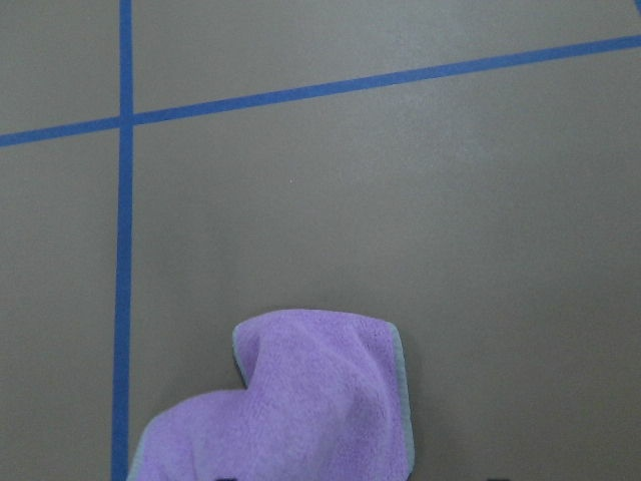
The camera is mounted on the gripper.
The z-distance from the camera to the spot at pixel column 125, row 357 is 287 mm.
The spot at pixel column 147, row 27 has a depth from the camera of 367 mm.
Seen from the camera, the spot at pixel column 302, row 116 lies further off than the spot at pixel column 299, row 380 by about 125 mm.
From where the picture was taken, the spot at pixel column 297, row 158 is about 322 mm away.
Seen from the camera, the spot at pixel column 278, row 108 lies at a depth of 335 mm.
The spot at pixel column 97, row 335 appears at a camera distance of 293 mm.
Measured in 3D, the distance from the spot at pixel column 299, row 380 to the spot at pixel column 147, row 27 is 309 mm.
